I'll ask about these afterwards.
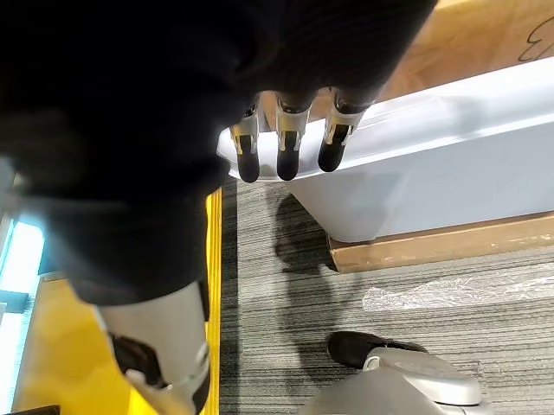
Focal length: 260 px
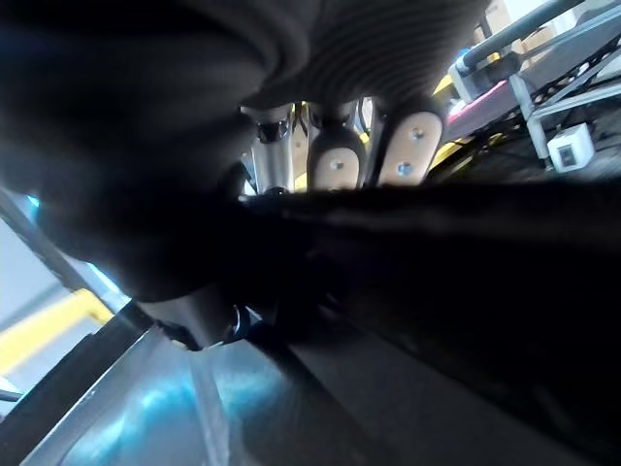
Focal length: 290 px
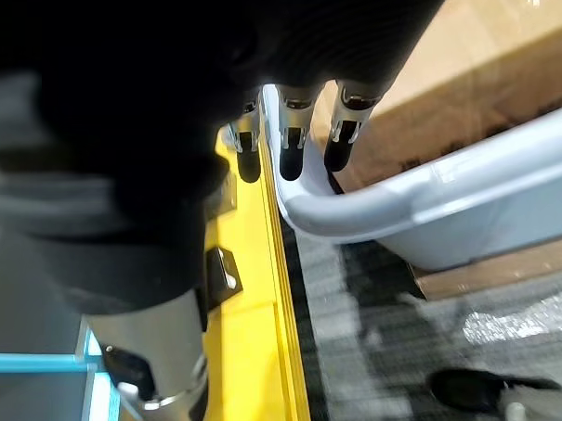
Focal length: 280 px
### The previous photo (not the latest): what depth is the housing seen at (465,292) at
2.0 inches

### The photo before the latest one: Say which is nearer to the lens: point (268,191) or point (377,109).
point (377,109)

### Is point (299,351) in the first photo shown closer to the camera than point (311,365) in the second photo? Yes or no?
no

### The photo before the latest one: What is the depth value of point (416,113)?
3.3 inches

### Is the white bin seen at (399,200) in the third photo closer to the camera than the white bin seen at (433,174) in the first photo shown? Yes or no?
yes

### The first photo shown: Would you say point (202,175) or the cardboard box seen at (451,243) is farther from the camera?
the cardboard box seen at (451,243)

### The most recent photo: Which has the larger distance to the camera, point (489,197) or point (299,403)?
point (299,403)

